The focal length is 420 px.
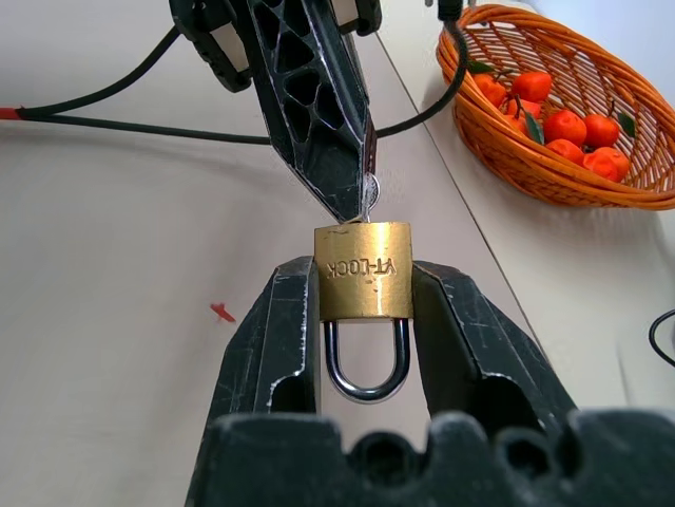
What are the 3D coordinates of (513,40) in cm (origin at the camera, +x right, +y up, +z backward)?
(20.7, 24.4, -47.6)

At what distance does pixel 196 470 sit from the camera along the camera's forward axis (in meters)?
0.06

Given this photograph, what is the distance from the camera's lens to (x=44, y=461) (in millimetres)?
170

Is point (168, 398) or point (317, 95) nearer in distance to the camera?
point (317, 95)

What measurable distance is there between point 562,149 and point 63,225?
388mm

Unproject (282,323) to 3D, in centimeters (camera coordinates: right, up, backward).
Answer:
(-0.9, -1.2, -7.1)

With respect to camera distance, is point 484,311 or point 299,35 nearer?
point 484,311

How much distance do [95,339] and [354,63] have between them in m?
0.18

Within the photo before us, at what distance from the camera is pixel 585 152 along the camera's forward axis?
438 millimetres

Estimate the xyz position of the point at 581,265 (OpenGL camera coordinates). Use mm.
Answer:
(222, -12, -370)

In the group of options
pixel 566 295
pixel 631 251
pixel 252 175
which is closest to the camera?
pixel 252 175

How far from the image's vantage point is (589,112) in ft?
1.57

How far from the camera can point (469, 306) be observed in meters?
0.08

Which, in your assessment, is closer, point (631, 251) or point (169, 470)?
point (169, 470)

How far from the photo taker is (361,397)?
100mm

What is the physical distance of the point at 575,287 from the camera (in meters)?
0.35

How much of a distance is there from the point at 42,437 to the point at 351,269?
164mm

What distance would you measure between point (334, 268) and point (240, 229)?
0.568ft

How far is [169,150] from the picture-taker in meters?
0.28

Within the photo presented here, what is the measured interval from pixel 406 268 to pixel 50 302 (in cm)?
18.8

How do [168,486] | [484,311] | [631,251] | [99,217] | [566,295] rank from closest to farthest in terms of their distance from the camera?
[484,311] → [168,486] → [99,217] → [566,295] → [631,251]

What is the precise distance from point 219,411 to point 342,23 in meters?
0.12

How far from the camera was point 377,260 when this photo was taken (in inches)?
4.04
